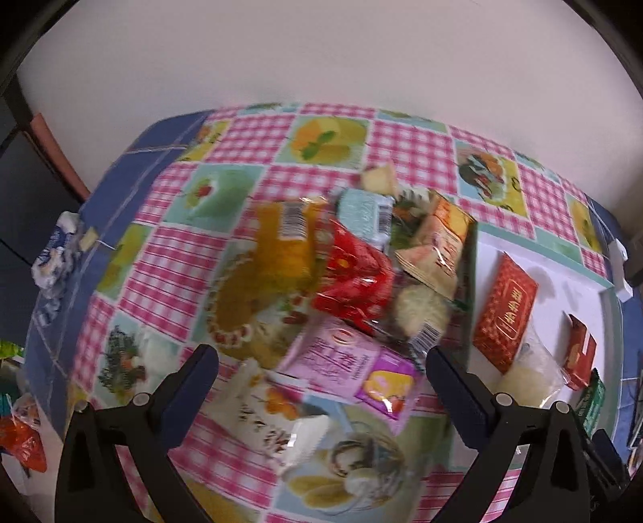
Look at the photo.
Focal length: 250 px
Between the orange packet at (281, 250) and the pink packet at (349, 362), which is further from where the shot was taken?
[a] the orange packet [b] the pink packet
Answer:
a
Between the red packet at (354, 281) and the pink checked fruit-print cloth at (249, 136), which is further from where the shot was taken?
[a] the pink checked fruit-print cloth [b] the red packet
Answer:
a
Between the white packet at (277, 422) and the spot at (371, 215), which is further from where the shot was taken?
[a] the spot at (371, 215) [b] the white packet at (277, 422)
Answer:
a
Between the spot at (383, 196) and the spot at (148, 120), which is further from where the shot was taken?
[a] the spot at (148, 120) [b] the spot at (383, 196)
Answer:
a
